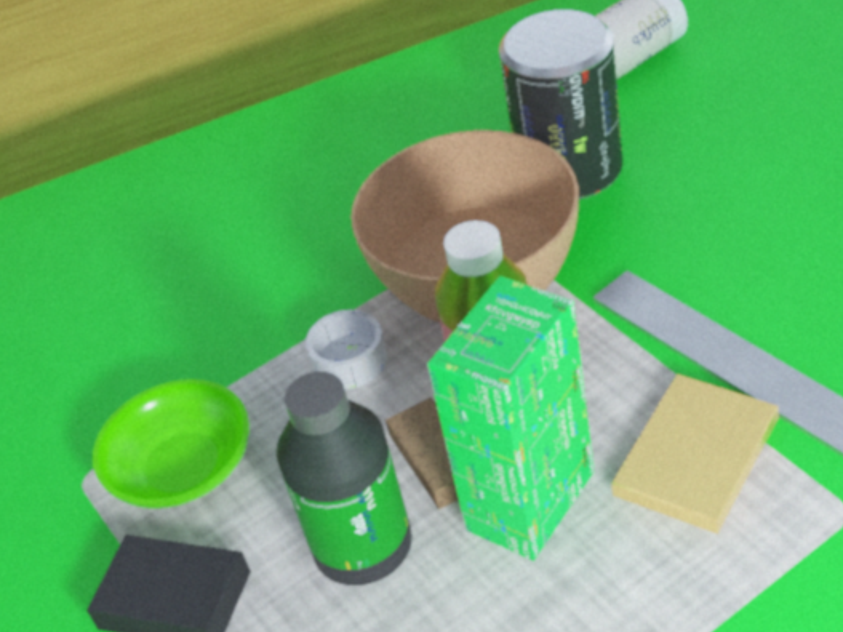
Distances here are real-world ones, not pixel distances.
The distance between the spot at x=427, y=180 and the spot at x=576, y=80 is 13 cm.
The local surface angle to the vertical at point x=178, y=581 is 90°.
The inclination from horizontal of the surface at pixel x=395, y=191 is 75°.
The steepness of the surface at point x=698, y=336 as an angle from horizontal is 0°.
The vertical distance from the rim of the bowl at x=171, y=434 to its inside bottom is 2 cm.
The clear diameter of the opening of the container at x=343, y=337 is 4 cm.
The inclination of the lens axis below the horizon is 44°.
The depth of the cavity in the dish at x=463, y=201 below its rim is 5 cm.
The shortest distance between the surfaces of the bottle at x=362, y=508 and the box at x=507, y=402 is 3 cm.
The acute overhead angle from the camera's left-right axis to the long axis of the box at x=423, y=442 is 63°.
